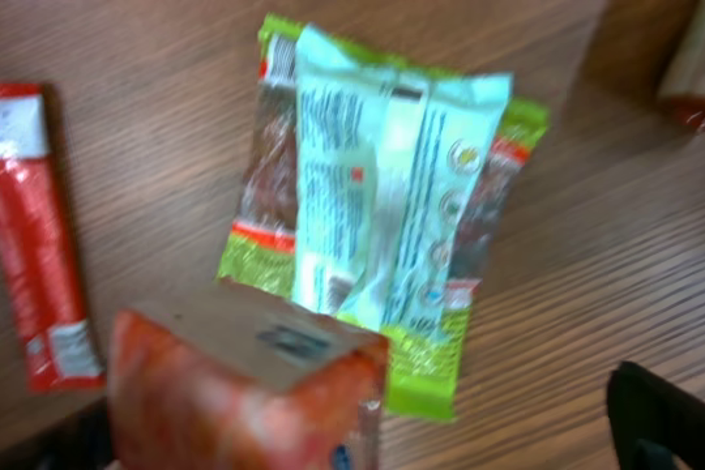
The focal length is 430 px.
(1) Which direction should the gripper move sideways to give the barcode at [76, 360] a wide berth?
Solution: right
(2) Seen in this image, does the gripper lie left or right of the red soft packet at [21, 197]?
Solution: right
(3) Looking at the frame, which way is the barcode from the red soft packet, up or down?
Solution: down
